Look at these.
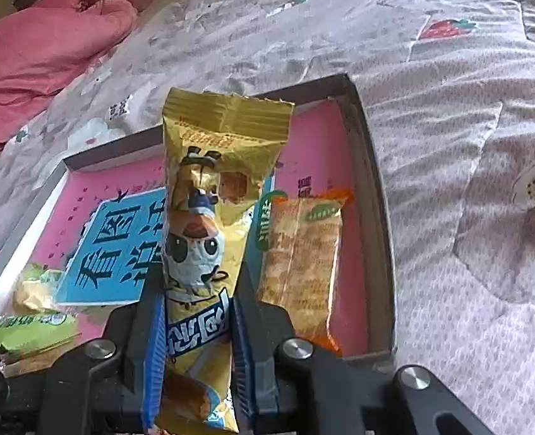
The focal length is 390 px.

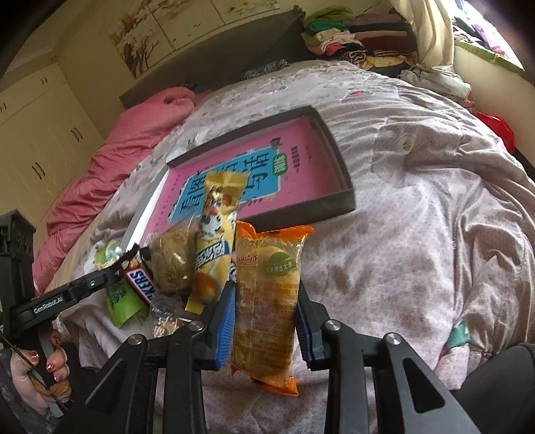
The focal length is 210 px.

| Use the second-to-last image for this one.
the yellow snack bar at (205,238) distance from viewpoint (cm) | 10 |
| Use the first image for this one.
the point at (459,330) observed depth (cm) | 17 |
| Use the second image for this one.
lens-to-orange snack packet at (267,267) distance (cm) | 10 |
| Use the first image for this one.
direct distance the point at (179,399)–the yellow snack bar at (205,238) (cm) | 5 |
